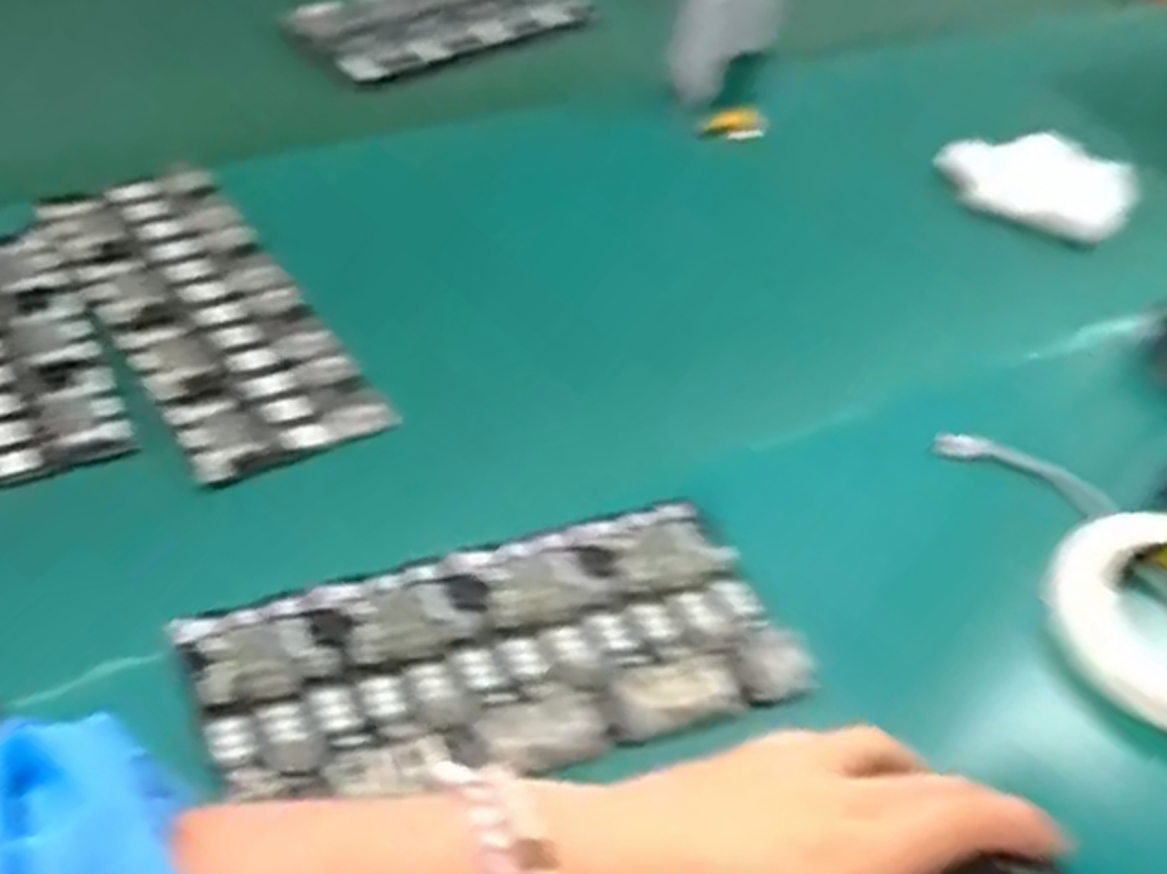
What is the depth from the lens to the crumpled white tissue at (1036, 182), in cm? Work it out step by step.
Edges: (941, 149), (1132, 213)
True size across the view: about 12.7 cm
Size in pixels = sqrt((1132 - 941)^2 + (213 - 149)^2) = 201 px
Focal length: about 1250 px
Distance from the camera = focal length * true size / size in pixels = 1250 * 12.7 / 201 = 79.0 cm
